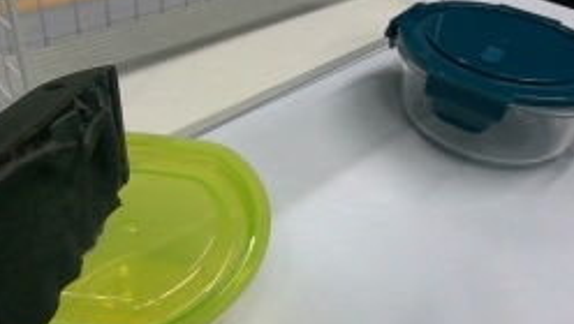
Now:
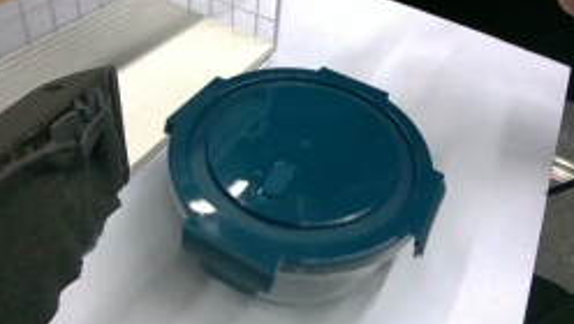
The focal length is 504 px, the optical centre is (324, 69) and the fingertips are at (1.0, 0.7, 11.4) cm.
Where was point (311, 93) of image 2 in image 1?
[499, 16]
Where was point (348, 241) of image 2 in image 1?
[559, 93]
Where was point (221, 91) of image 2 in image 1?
[426, 7]
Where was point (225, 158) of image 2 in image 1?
[444, 40]
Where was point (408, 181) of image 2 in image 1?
out of view
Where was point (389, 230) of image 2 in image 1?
out of view
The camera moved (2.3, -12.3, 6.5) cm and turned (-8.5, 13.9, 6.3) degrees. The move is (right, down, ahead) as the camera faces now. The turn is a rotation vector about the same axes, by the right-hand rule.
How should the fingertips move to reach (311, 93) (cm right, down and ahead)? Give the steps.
In image 1: (499, 16)
Lens distortion: small
Without the rotation = (499, 16) rotated by (8.5, -13.9, -6.3) degrees = (363, -69)
Parallax in y = -69 − 93 = -162 px
Pixels from centre = -69 − 69 = -138 px
Depth = (focal length × move down − pixels from centre × move ahead) / parallax = (504 × (-12.3) − (-138) × 6.5) / (-162) = (-6199.2 − (-897)) / (-162) = -5302.2 / (-162) = 32.7 cm
Right of the camera = (x − centre x) × depth / focal length = (311 − 324) × 32.7 / 504 = -0.8 cm
Down from the camera = (y − centre y) × depth / focal length = (93 − 69) × 32.7 / 504 = 1.6 cm
Offset = (right, down, depth) − fingertips = (-0.8, 1.6, 32.7) − (1.0, 0.7, 11.4) = (-1.8, 0.9, 21.3) cm
Is that point where the fingertips would close? no
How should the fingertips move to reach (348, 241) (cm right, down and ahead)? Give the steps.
In image 1: (559, 93)
Lens distortion: small
Without the rotation = (559, 93) rotated by (8.5, -13.9, -6.3) degrees = (421, 1)
Parallax in y = 1 − 241 = -240 px
Pixels from centre = 1 − 69 = -68 px
Depth = (focal length × move down − pixels from centre × move ahead) / parallax = (504 × (-12.3) − (-68) × 6.5) / (-240) = (-6199.2 − (-442)) / (-240) = -5757.2 / (-240) = 24.0 cm
Right of the camera = (x − centre x) × depth / focal length = (348 − 324) × 24.0 / 504 = 1.1 cm
Down from the camera = (y − centre y) × depth / focal length = (241 − 69) × 24.0 / 504 = 8.2 cm
Offset = (right, down, depth) − fingertips = (1.1, 8.2, 24.0) − (1.0, 0.7, 11.4) = (0.1, 7.5, 12.6) cm
Is that point where the fingertips would close? no
